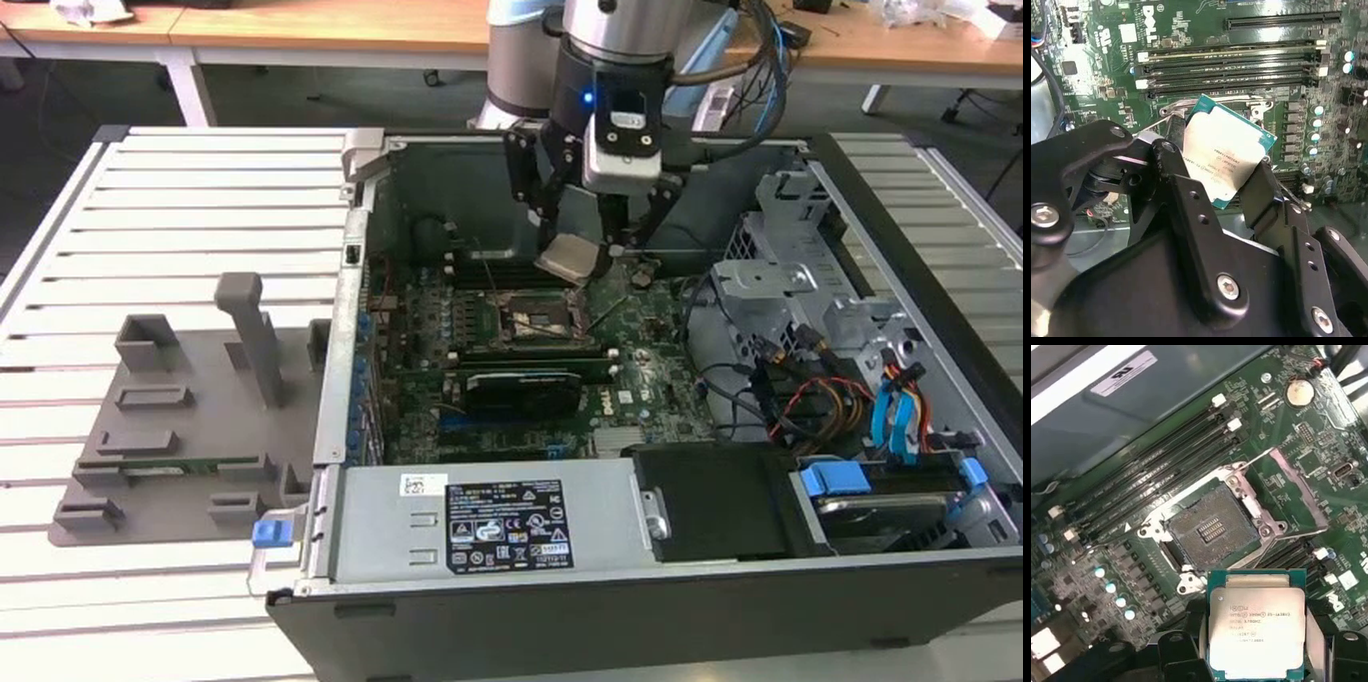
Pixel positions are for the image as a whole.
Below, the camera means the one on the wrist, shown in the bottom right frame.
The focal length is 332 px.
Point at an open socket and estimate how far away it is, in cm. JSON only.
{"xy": [1212, 529], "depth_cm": 26.0}
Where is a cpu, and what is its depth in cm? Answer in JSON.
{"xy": [1257, 621], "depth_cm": 14.2}
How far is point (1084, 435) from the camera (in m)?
0.188
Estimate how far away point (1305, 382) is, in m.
0.247
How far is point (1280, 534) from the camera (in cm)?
26.2
